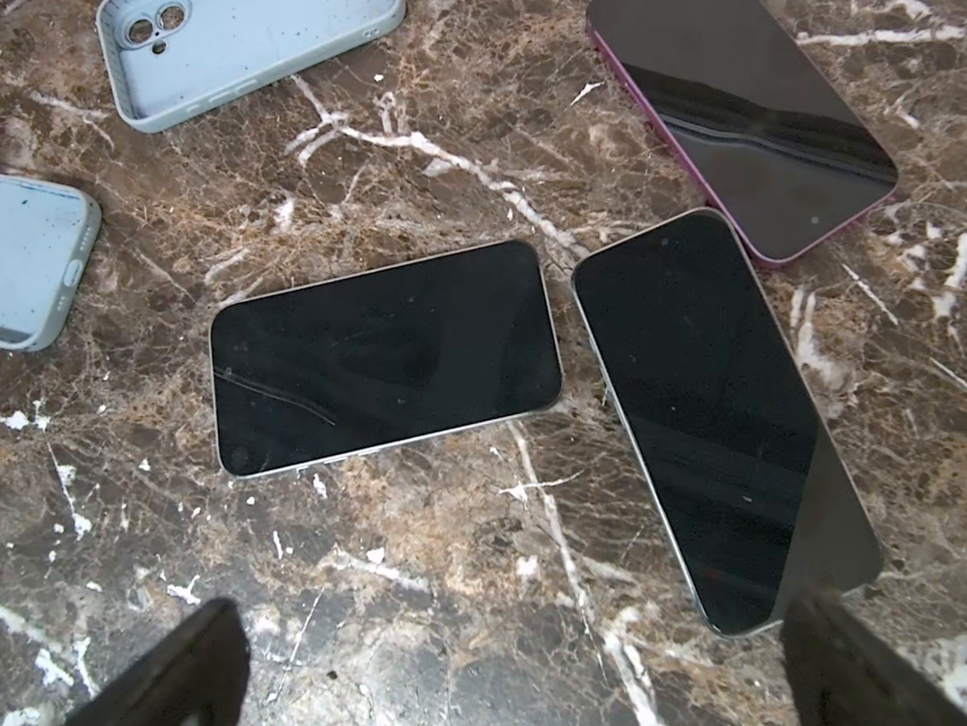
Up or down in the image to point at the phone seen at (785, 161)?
up
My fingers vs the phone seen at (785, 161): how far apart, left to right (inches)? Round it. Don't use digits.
five inches to the right
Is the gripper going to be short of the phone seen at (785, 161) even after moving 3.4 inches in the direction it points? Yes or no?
yes
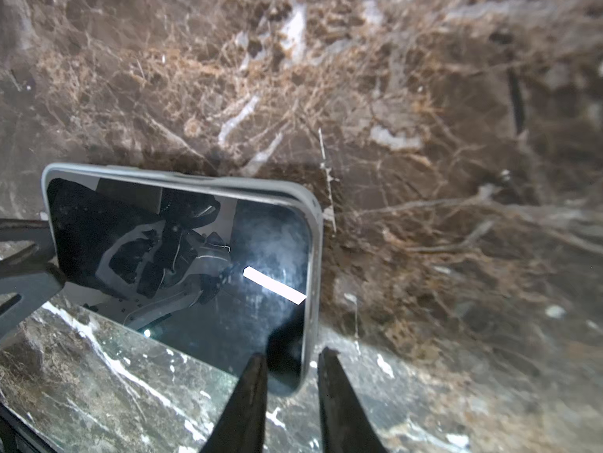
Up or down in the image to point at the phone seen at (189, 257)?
up
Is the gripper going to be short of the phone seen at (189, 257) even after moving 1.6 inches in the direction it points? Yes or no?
no
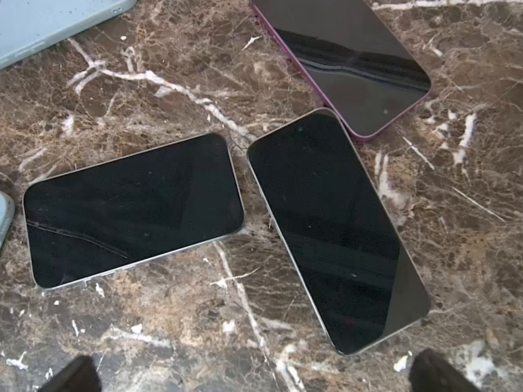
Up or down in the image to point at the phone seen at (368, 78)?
up
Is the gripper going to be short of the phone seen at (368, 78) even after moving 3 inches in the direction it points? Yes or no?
yes
